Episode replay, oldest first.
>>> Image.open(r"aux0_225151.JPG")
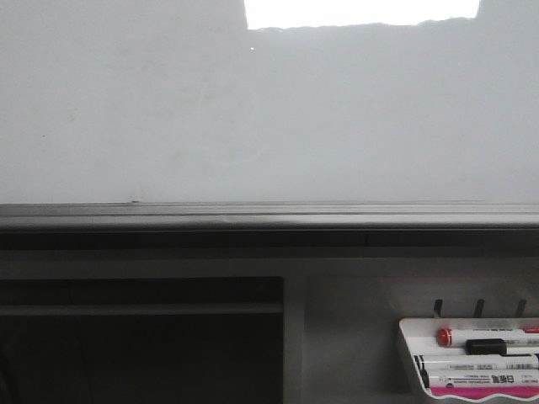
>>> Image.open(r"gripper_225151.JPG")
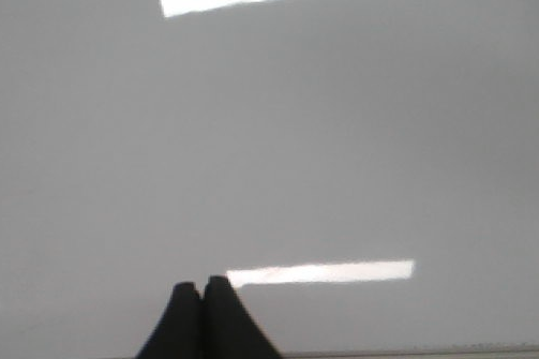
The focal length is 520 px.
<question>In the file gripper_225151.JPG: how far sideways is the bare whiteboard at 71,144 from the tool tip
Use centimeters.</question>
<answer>left by 7.1</answer>
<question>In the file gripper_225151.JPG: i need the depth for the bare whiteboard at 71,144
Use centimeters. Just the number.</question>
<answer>28.9</answer>
